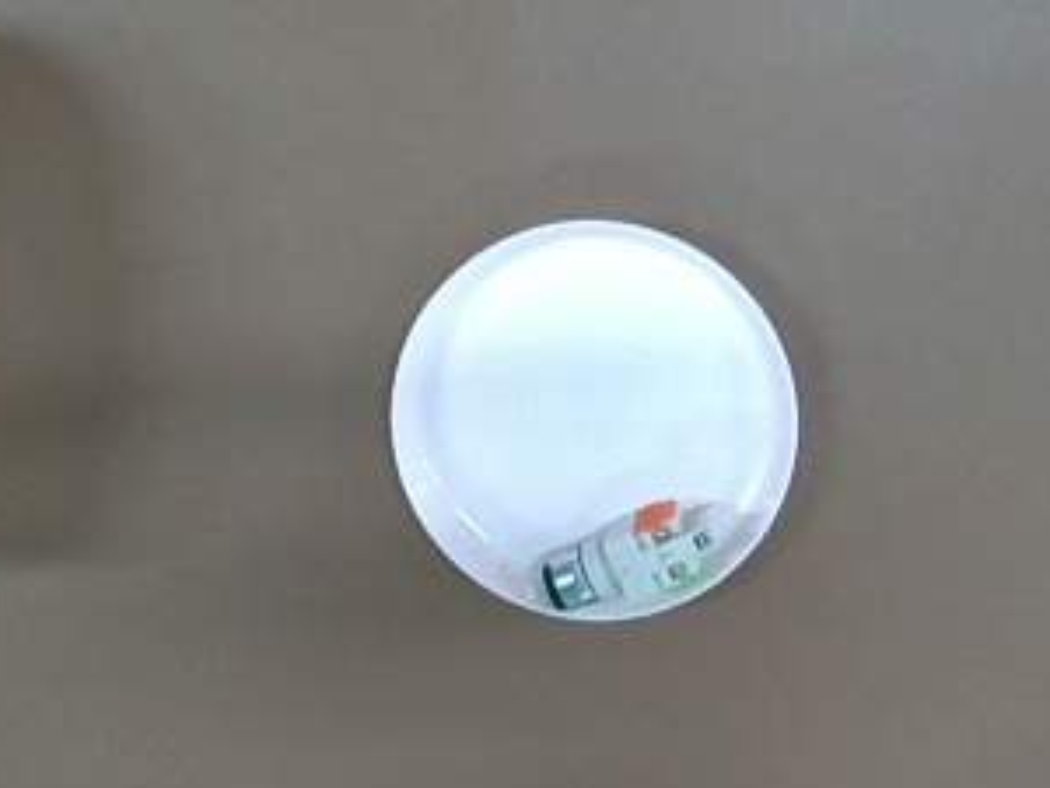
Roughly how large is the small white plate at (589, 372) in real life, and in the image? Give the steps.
Physical size ≈ 18.3 cm
Edges: (393, 420), (796, 420)
Size in pixels = 796 - 393 = 403 px
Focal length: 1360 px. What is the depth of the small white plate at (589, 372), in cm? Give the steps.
Depth = focal length * physical size / size in pixels = 1360 * 18.3 / 403 = 61.8 cm
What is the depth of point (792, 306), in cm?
61.9
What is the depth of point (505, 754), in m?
0.66
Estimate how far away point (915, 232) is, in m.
0.61
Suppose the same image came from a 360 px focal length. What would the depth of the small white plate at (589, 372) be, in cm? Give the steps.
Depth = focal length * physical size / size in pixels = 360 * 18.3 / 403 = 16.3 cm
